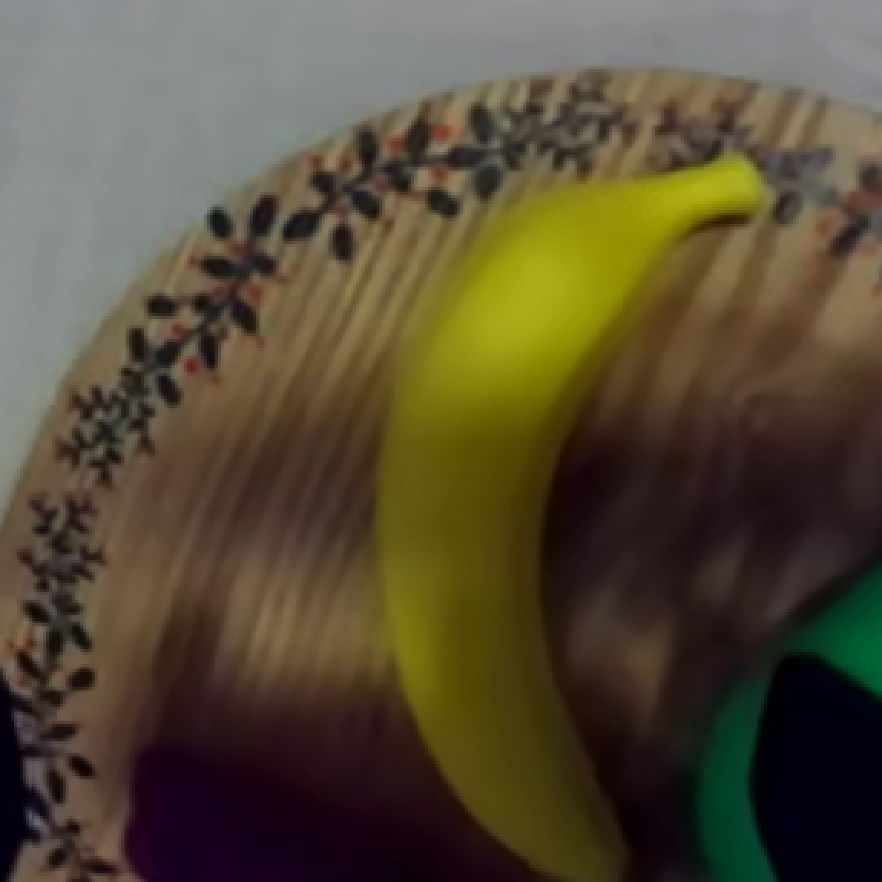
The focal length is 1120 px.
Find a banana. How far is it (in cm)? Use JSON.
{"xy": [527, 311], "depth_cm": 21.3}
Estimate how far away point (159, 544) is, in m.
0.265
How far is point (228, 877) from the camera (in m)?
0.235
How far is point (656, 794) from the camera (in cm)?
24.7
